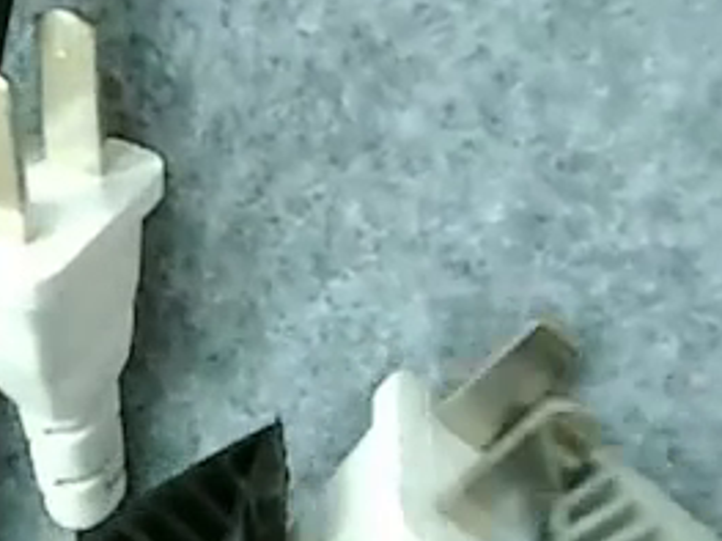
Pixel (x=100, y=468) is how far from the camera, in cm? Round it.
13 centimetres.
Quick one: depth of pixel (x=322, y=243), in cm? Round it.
12 centimetres.
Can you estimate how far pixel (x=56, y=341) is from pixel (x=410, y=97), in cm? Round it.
4 centimetres.
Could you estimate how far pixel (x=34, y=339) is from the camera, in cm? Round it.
11 centimetres.
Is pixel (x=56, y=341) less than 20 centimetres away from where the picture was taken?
Yes.
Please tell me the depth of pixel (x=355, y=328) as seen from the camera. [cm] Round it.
12 centimetres.
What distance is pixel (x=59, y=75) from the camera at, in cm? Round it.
11 centimetres.
